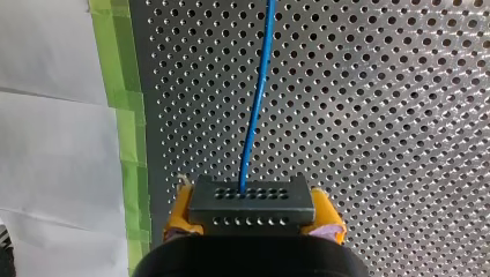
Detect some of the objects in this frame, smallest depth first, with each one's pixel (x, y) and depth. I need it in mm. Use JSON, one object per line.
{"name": "green tape", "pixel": [111, 19], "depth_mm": 419}
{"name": "white paper sheet", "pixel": [47, 47], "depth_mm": 451}
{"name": "white paper sheet", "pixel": [61, 194], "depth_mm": 580}

